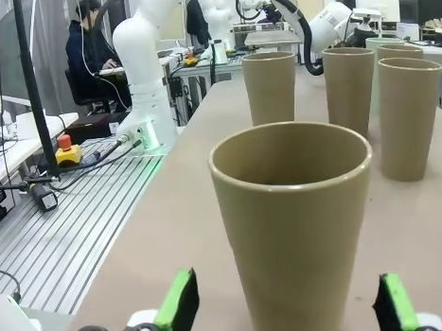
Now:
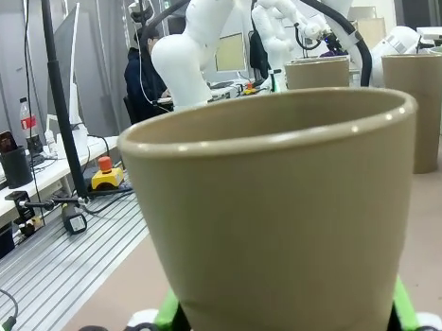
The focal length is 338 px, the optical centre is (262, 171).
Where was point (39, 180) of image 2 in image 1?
[7, 163]
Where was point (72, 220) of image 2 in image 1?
[44, 199]
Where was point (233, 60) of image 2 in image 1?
[174, 30]
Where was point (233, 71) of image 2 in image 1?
[172, 40]
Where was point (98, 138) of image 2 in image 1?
[54, 116]
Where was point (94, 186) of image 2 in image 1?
[56, 164]
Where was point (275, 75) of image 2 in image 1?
[216, 45]
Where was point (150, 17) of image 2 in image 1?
out of view
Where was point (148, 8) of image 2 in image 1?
out of view
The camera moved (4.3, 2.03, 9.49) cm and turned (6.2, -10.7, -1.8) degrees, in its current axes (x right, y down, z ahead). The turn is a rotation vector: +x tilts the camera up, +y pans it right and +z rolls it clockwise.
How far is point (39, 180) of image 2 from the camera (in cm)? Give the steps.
Match in image 1: (7, 163)
Lens distortion: too large to triangulate
Depth ≈ 80.7 cm
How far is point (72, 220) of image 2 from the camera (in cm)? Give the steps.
Match in image 1: (44, 199)
Lens distortion: too large to triangulate
Depth ≈ 70.1 cm
